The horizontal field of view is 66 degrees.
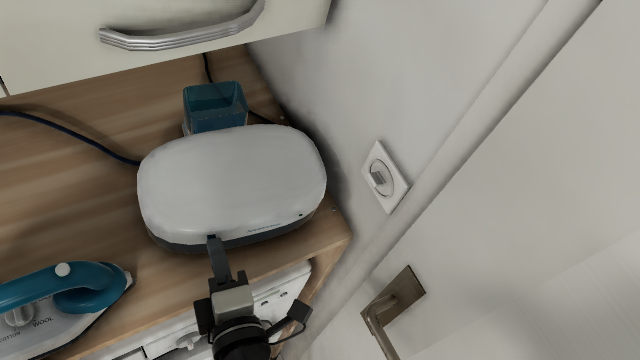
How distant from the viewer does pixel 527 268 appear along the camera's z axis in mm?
484

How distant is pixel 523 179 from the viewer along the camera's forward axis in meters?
0.45

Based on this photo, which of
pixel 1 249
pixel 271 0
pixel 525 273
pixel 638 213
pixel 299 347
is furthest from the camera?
pixel 299 347

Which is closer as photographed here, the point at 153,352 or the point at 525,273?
the point at 525,273

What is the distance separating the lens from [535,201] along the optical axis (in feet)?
1.47

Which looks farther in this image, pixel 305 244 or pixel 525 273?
pixel 305 244

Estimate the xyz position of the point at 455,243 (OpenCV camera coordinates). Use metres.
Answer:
(0.157, 0.074, 0.574)

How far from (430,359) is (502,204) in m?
0.33

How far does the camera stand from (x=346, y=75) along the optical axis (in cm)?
70.6

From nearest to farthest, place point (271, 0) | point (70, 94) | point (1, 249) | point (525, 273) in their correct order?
point (525, 273) < point (271, 0) < point (1, 249) < point (70, 94)

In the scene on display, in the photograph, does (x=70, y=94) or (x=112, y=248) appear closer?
(x=112, y=248)

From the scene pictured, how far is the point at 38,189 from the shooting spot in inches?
30.46

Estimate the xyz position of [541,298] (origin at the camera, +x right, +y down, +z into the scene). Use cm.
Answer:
(21.5, 11.5, 47.9)

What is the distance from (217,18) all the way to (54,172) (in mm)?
407

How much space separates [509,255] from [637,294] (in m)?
0.13

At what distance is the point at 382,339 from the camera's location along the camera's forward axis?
0.69m

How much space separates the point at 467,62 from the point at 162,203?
45.5 cm

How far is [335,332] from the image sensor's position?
104.3cm

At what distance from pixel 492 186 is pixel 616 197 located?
126 millimetres

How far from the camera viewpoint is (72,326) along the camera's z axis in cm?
64.4

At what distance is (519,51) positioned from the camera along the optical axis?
16.93 inches

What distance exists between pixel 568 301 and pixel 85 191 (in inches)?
27.37

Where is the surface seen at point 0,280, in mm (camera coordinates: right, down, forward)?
(-450, 142, 696)
